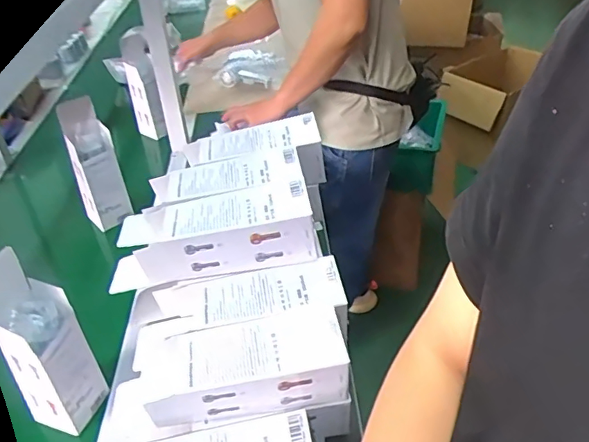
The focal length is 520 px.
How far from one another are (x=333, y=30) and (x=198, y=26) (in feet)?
4.157

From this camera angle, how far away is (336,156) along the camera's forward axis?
3.867 ft

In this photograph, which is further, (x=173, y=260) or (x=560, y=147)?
(x=173, y=260)

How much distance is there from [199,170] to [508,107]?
1909mm

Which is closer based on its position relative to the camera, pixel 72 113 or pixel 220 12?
pixel 72 113

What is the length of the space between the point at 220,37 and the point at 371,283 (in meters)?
0.905

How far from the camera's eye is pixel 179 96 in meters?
1.322

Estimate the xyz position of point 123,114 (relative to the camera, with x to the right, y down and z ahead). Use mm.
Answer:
(-458, -285, 1405)

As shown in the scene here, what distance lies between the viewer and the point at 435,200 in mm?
2343

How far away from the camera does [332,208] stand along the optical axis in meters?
1.326

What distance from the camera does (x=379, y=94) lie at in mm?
1105

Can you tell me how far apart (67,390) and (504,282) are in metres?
0.553

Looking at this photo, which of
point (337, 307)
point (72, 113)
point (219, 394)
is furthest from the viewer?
point (72, 113)

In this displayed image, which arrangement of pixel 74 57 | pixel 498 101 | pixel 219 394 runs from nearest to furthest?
pixel 219 394, pixel 74 57, pixel 498 101

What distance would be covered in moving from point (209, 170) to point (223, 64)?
2.892 feet

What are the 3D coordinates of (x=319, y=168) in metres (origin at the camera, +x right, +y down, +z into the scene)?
(0.033, -0.072, 0.711)

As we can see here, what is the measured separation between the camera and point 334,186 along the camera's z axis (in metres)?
1.251

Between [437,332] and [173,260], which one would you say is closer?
[437,332]

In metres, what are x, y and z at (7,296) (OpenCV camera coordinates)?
(-0.324, 0.086, 0.593)

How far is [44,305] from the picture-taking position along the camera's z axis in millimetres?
622

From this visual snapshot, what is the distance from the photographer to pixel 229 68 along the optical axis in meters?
1.395

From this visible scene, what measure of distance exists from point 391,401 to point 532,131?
235 mm

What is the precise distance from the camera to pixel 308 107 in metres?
1.175
